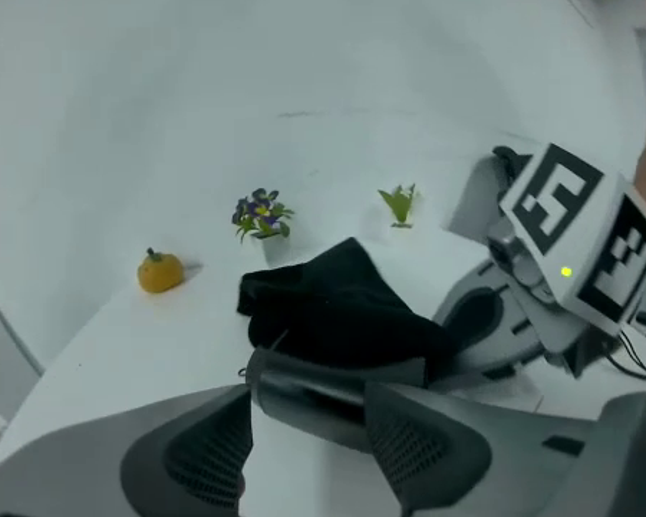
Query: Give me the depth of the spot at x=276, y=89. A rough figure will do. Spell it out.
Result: Forty-one centimetres.
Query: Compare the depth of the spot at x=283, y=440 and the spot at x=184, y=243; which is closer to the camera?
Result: The spot at x=283, y=440.
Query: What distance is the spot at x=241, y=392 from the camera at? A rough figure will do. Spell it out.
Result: Eight centimetres.
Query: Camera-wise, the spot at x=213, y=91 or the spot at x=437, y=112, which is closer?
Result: The spot at x=213, y=91.
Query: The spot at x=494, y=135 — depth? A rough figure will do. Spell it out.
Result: Fifty-six centimetres.
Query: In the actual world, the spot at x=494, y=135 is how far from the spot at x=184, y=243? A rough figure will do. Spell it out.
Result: Ninety-six centimetres.
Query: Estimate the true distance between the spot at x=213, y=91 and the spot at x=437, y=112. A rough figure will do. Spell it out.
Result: Fifty-five centimetres.
